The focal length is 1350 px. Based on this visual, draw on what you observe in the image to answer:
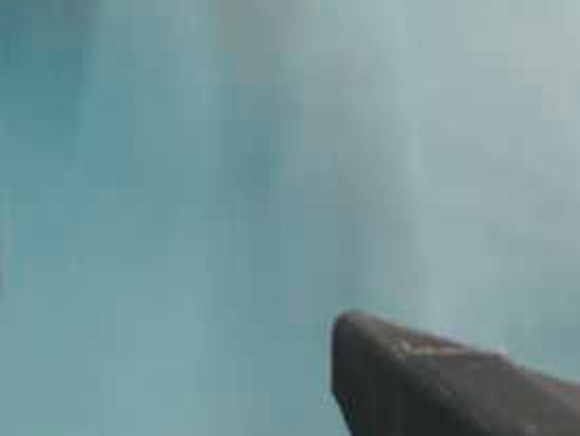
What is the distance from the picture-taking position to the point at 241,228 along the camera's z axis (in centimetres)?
40.0

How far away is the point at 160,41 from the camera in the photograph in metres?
0.439

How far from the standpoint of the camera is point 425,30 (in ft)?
1.681

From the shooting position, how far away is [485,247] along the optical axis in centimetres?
44.6

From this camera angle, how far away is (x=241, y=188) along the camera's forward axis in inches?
16.19

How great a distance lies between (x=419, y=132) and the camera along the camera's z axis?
469 mm

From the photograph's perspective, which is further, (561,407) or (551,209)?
(551,209)

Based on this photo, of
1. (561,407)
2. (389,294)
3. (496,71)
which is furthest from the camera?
(496,71)

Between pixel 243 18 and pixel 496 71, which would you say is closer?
pixel 243 18

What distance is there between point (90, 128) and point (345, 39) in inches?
4.80

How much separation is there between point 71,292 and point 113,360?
0.075ft

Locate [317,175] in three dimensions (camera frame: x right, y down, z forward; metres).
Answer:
(0.009, -0.013, 0.431)

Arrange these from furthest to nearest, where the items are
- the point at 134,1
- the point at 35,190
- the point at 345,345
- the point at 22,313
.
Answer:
the point at 134,1 > the point at 35,190 > the point at 22,313 > the point at 345,345

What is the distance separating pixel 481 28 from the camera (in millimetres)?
530

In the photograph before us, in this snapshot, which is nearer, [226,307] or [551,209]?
[226,307]

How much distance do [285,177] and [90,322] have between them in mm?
96

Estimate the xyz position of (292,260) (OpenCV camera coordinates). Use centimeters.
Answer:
(0.1, 1.3, 40.2)

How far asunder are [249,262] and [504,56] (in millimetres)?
177

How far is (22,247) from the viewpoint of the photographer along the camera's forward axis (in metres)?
0.358

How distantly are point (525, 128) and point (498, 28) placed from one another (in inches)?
2.12

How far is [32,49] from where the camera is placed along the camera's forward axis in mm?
409

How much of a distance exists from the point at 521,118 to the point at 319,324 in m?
0.151

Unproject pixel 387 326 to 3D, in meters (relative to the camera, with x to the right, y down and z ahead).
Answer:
(0.011, 0.012, 0.155)
